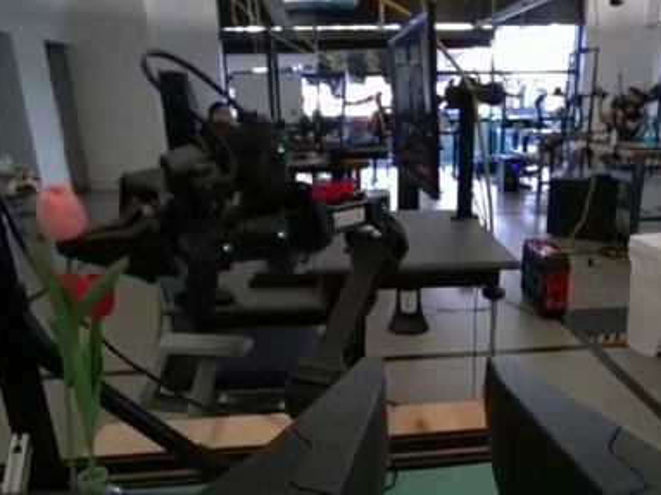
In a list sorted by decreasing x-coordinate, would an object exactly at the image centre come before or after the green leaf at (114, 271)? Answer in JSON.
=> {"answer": "before"}
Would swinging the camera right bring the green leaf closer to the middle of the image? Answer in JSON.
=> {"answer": "no"}
